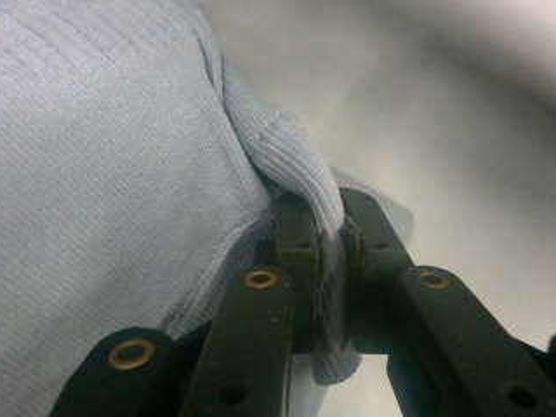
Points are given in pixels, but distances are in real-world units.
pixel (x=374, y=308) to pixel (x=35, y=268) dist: 83 mm
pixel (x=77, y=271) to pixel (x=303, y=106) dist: 111 mm
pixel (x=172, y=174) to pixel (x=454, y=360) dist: 93 mm
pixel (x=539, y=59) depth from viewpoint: 208 mm
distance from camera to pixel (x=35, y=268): 95 mm
